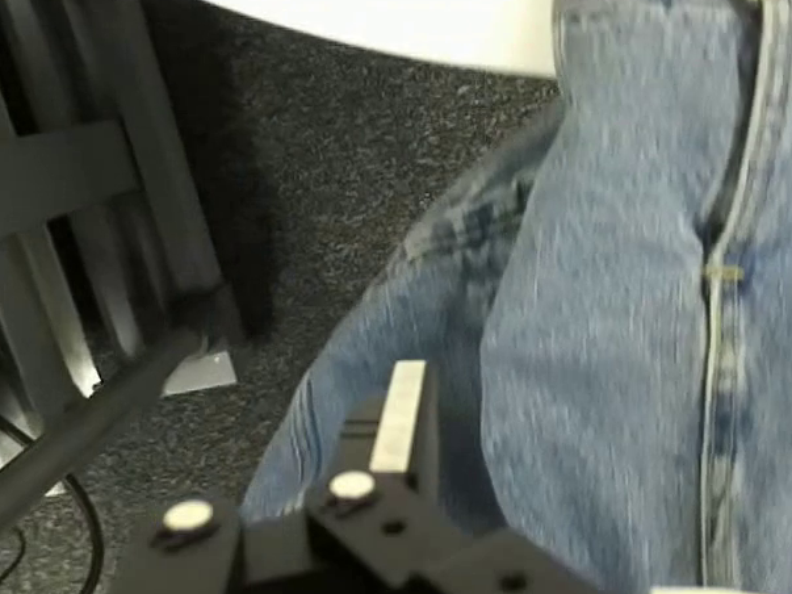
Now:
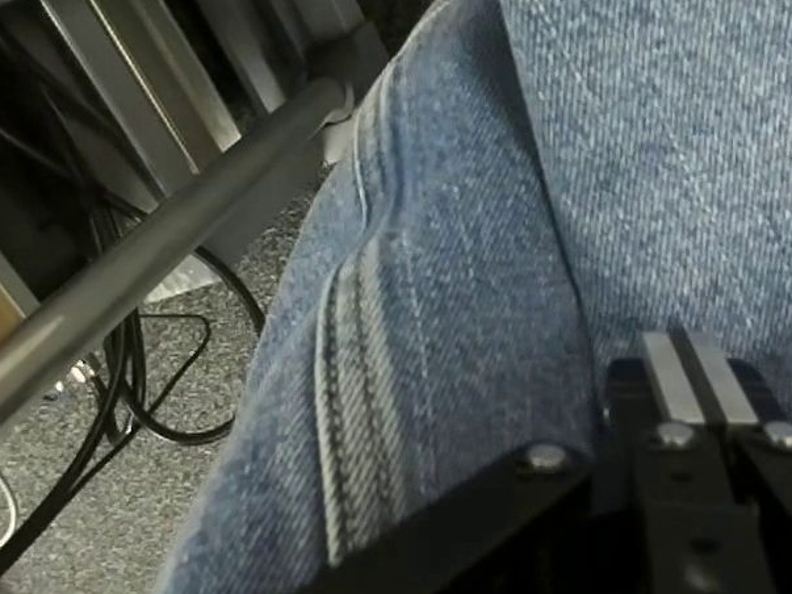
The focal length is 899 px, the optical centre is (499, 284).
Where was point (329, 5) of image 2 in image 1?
[196, 267]
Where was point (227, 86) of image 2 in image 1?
[89, 318]
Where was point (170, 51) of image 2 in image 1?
[45, 284]
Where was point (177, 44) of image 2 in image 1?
[54, 279]
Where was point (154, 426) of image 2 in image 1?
out of view
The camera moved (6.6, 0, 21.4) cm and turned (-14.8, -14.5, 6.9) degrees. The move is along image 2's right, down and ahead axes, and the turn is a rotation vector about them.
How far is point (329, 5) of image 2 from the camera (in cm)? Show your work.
Match in image 1: (196, 267)
Lens distortion: small
Corrected for the turn = (196, 267) rotated by (14.8, 14.5, -6.9) degrees = (415, 58)
Parallax in x = 415 - 329 = 86 px
Pixels from centre = 415 - 499 = -84 px
Depth = (focal length * move right - pixels from centre * move ahead) / parallax = (899 * 6.6 - (-84) * 21.4) / 86 = (5933.4 - (-1797.6)) / 86 = 7731 / 86 = 89.9 cm
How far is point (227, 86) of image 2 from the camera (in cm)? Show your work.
Match in image 1: (89, 318)
Lens distortion: small
Corrected for the turn = (89, 318) rotated by (14.8, 14.5, -6.9) degrees = (329, 122)
Parallax in x = 329 - 227 = 102 px
Pixels from centre = 329 - 499 = -170 px
Depth = (focal length * move right - pixels from centre * move ahead) / parallax = (899 * 6.6 - (-170) * 21.4) / 102 = (5933.4 - (-3638)) / 102 = 9571.4 / 102 = 93.8 cm
